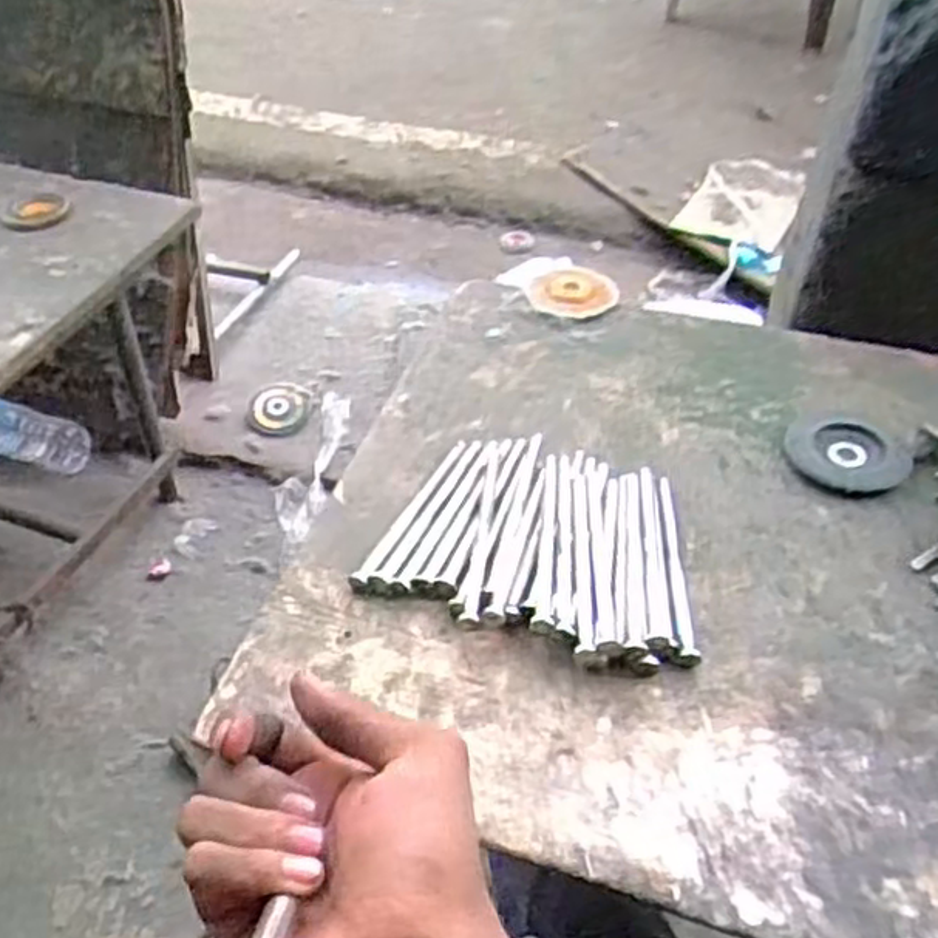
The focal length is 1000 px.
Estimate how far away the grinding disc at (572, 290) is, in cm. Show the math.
Edges: (525, 288), (619, 299)
Actual span ≈ 9.5 cm
Apparent span = √((619 - 525)² + (299 - 288)²) = 95 px
Distance = focal length · actual span / apparent span = 1000 · 9.5 / 95 = 100.0 cm
